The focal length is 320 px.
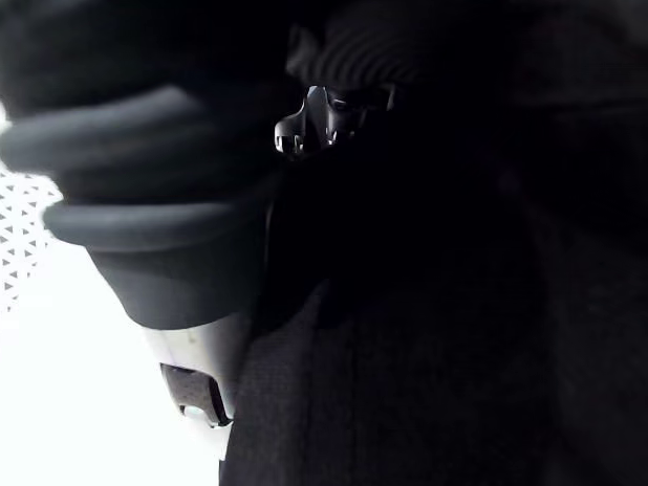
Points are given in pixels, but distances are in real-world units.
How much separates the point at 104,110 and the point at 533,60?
8.2 cm

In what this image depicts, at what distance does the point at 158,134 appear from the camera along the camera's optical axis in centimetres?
3.8

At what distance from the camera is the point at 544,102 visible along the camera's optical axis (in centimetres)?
7.5

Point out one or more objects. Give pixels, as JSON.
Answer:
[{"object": "black clothes", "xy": [426, 340]}]

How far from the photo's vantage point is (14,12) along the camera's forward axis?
3.3cm

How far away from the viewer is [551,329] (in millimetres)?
63

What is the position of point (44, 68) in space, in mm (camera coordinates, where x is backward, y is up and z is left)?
(-33, 19, 30)

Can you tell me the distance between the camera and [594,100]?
71mm

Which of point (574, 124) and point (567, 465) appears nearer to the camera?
point (567, 465)

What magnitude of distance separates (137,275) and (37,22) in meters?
0.033

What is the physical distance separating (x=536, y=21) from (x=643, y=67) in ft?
0.079

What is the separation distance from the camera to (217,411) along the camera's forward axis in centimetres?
6.5

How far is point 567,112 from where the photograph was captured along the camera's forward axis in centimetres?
7.4

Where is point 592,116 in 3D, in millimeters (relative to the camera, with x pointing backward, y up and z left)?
(-72, 28, -59)

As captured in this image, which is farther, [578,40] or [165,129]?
[578,40]

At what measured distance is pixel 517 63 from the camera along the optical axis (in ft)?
0.233

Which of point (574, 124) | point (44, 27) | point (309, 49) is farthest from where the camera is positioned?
point (574, 124)

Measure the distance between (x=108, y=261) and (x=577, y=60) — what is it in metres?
0.097
